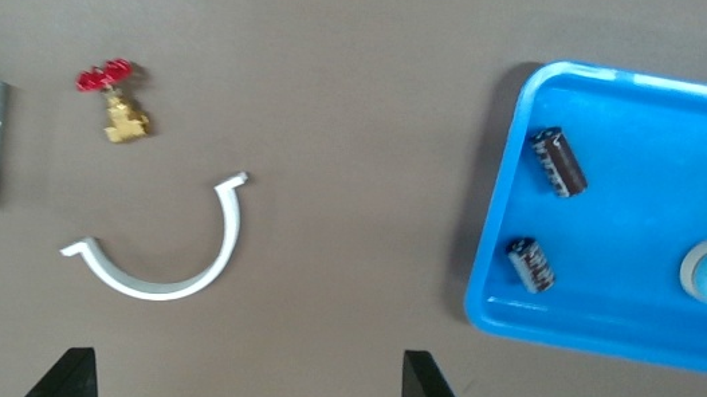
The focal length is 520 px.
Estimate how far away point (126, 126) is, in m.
0.486
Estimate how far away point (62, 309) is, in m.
0.558
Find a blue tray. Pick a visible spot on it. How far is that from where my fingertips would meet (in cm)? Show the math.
Where the fingertips would meet: at (249, 377), depth ≈ 16.4 cm
Blue tray: at (616, 242), depth ≈ 50.7 cm
Ahead = object depth - fingertip depth = 50.7 - 16.4 = 34.3 cm
Right of the fingertips ≈ 33.9 cm
Down from the fingertips ≈ -0.2 cm
Total distance = √(ahead² + right² + down²) = √(34.3² + 33.9² + (-0.2)²) = 48.2 cm
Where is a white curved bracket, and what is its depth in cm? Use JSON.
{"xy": [136, 289], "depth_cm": 52.5}
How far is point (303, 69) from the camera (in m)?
0.488
